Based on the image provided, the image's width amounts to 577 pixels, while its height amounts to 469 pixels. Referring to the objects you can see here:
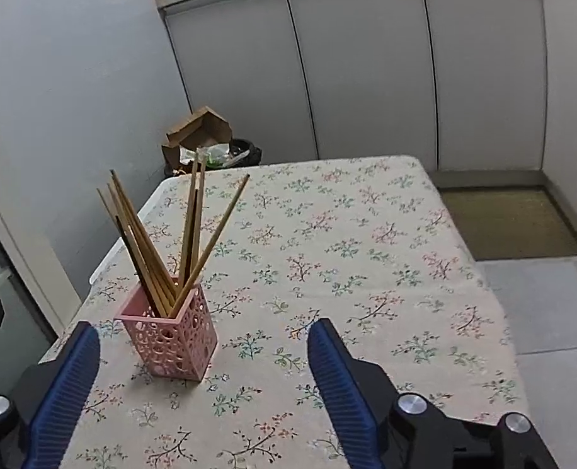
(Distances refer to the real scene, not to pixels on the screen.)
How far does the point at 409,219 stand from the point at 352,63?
26.12 inches

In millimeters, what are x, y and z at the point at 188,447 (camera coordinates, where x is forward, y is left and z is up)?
(337, 90, -214)

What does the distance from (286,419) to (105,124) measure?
0.766 metres

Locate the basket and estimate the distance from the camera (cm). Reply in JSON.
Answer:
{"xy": [171, 336], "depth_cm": 37.8}

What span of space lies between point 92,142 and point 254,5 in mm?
641

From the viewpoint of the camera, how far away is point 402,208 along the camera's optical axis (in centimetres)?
64.8

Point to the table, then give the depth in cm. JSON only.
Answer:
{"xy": [370, 287], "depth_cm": 51.3}

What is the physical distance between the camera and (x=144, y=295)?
1.375 ft

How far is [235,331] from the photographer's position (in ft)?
1.567

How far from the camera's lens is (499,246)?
1.001 meters

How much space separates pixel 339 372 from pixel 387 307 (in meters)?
0.395

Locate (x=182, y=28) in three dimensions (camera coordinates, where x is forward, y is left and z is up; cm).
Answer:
(108.0, 30.8, 65.8)

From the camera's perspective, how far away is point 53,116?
0.646m

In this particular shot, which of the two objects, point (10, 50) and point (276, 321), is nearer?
point (276, 321)

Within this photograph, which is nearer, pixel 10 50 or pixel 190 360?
pixel 190 360

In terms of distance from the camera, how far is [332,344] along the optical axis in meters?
0.110

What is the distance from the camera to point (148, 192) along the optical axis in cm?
99.7

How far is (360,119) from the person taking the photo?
1177 millimetres

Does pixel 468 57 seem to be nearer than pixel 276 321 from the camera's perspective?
No
